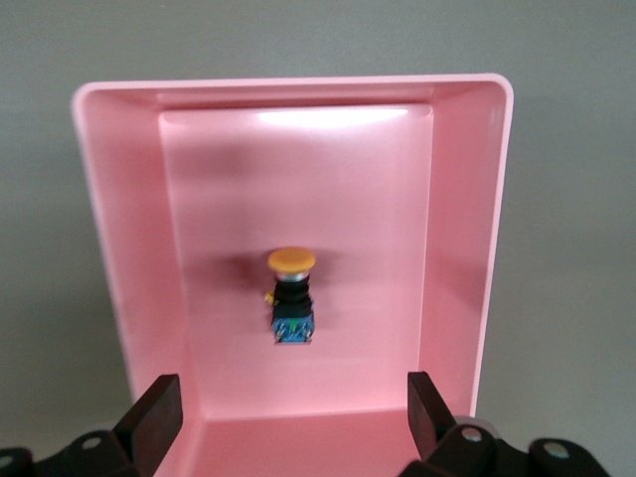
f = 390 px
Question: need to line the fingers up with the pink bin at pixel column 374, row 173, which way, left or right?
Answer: right

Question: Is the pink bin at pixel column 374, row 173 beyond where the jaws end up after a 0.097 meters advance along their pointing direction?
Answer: Yes

